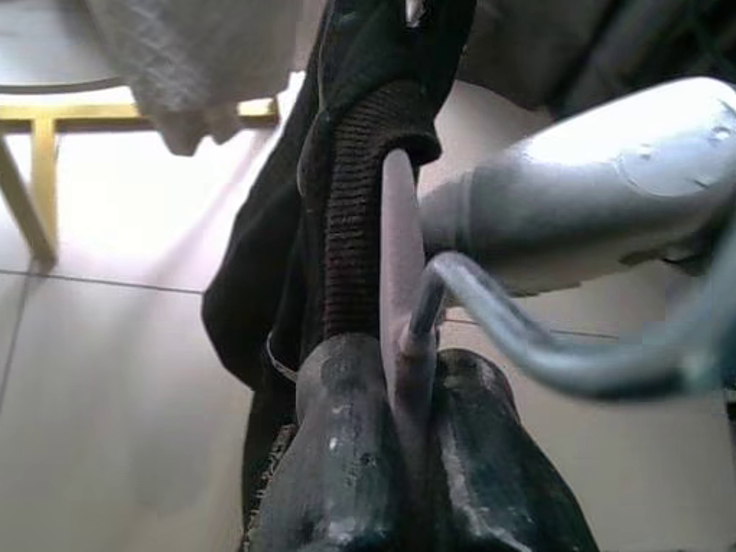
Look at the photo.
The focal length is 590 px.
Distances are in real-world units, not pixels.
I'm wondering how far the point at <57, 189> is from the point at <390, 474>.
93 centimetres
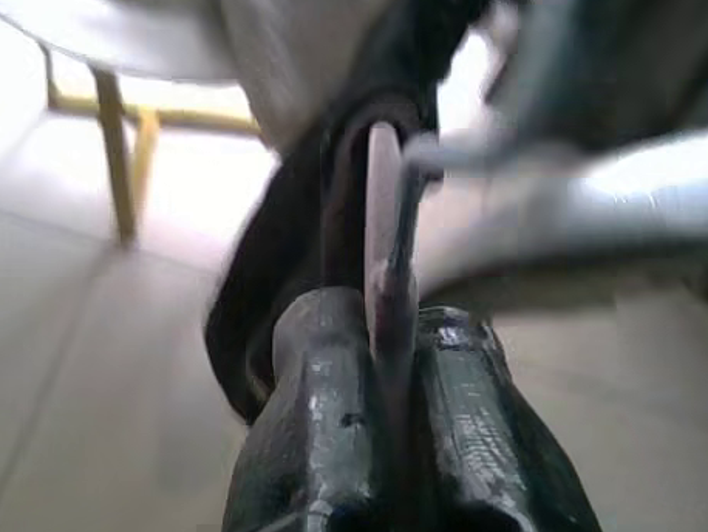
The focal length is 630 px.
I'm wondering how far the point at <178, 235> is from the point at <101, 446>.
32 centimetres
